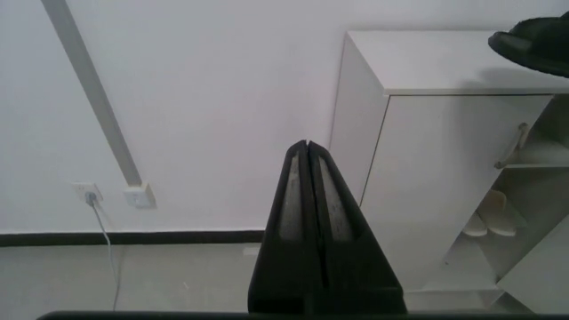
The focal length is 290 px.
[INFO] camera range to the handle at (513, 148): 44.0 centimeters
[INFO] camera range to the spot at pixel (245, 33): 57.0 centimeters
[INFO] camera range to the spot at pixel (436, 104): 37.6 centimeters
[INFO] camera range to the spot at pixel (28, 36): 56.1 centimeters
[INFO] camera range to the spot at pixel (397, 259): 64.4 centimeters
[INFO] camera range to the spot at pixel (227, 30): 56.5 centimeters
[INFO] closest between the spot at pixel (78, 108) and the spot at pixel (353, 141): The spot at pixel (353, 141)
